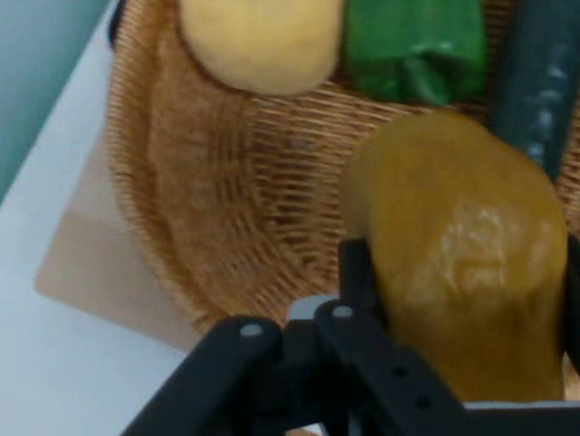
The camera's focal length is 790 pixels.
Question: What's the distance from my viewpoint to the brownish-yellow potato near <462, 250> (mm)?
Answer: Around 165 mm.

Question: Find which of the spot at <471, 371> and the spot at <240, 156> lies farther from the camera.
Answer: The spot at <240, 156> is the farther one.

Question: Which is nearer in depth, the spot at <7, 312> or the spot at <536, 202>?
Answer: It looks like the spot at <536, 202> is nearer.

Question: Distance of the spot at <386, 142> from the lens (mm)?
Answer: Approximately 199 mm.

Question: Is the separation between the spot at <428, 318> and the camera under 300 mm?
Answer: Yes

